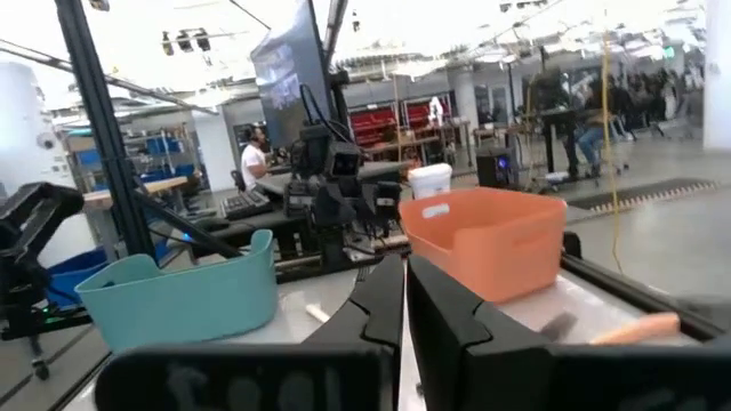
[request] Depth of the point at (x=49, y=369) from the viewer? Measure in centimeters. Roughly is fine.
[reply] Approx. 52cm.
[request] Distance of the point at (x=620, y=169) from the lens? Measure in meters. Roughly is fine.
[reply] Approx. 4.28m.
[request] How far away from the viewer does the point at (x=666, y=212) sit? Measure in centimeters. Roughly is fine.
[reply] Approx. 302cm.
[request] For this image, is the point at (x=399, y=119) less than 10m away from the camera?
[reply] Yes.
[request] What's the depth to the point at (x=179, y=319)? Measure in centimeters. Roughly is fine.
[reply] Approx. 53cm.
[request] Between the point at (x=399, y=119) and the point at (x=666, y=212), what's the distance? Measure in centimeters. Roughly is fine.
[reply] Approx. 297cm.
